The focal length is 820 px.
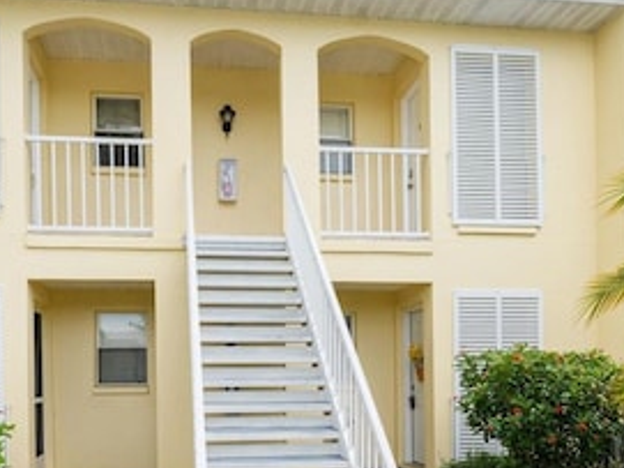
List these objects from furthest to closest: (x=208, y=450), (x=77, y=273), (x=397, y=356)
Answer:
(x=397, y=356), (x=77, y=273), (x=208, y=450)

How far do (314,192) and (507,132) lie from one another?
2457 mm

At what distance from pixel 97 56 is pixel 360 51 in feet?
11.2

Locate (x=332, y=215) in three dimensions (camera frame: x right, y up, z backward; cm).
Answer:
(29, 23, -1094)

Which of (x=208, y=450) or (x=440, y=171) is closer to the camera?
(x=208, y=450)

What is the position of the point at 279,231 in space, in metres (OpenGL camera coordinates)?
(-0.42, 0.02, -11.27)

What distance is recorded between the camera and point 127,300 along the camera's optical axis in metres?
10.8

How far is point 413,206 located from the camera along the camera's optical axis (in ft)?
34.2

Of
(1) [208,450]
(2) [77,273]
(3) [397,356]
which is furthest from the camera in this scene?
(3) [397,356]

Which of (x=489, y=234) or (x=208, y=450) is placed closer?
(x=208, y=450)

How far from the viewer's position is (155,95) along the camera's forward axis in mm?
9488

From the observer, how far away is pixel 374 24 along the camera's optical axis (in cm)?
976

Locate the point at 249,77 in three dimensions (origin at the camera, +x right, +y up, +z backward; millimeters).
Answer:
(-818, 2100, -11488)

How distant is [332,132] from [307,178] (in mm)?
2286

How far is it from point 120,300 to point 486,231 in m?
4.77

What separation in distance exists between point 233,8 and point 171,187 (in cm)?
213

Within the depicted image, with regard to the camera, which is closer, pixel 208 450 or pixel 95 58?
pixel 208 450

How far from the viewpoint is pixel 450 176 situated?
385 inches

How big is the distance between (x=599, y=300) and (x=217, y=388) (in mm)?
4092

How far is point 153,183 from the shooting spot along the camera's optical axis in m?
9.46

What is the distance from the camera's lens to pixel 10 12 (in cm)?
930

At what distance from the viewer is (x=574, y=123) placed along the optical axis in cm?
997

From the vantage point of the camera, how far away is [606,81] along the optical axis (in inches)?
382
